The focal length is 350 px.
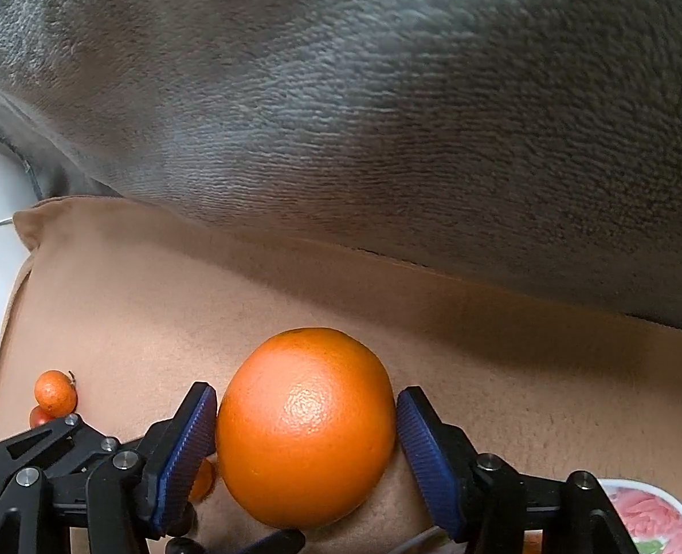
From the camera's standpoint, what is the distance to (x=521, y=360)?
12.7cm

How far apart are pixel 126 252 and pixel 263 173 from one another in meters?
0.188

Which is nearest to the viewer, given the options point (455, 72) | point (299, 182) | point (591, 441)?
point (455, 72)

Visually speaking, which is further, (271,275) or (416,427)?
(271,275)

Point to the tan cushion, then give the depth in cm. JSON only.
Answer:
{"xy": [118, 306], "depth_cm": 21.0}

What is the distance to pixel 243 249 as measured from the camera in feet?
0.614

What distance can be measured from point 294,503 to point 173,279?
0.155 m

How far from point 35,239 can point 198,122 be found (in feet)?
1.142

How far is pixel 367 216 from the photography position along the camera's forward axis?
95 millimetres

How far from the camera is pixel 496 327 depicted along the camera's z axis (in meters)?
0.134

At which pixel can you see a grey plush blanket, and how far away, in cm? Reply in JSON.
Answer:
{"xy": [359, 112], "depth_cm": 5.9}

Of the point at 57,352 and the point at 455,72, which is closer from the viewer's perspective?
the point at 455,72

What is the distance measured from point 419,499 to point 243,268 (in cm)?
14.4

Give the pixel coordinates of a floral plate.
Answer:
(668, 547)

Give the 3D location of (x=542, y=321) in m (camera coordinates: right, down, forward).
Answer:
(0.083, 0.017, 0.127)

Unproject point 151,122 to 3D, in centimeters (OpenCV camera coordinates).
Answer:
(-6.0, -5.2, 9.6)

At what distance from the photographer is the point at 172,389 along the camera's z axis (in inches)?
6.95

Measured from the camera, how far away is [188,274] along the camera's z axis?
0.196 m

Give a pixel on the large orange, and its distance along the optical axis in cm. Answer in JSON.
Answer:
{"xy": [304, 427], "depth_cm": 9.9}

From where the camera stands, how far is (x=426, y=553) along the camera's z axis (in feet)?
0.311

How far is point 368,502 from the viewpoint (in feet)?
0.425
